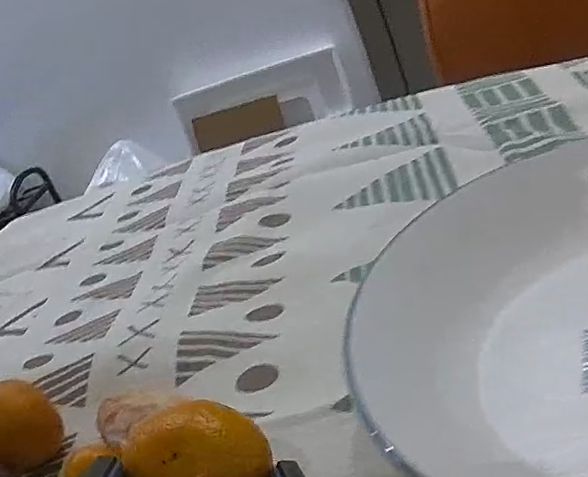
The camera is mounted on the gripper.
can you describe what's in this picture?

a few orange citrus fruits sit at the bottom left, close to the camera, and a big white dish with a thin bluish rim is on the right. they're on a white cloth printed with brown and green triangles, ovals and crosses. behind it there's a pale wall with a white frame-like thing, and something orange-brown in the top right corner.

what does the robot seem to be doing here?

it looks like it's picking up a citrus fruit, maybe to move it to the dish.

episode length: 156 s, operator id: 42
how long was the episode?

156 s

If you stretched a string from the orange located at column 196, row 473 straight to the plate located at column 416, row 294, how long would it be? Tell me briefly.

It comes to 5 in.

Who is nearer to the camera, the orange located at column 196, row 473 or the plate located at column 416, row 294? Tell me briefly.

The orange, it seems.

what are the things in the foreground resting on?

a table covered with a white cloth that has a brown and green geometric pattern.

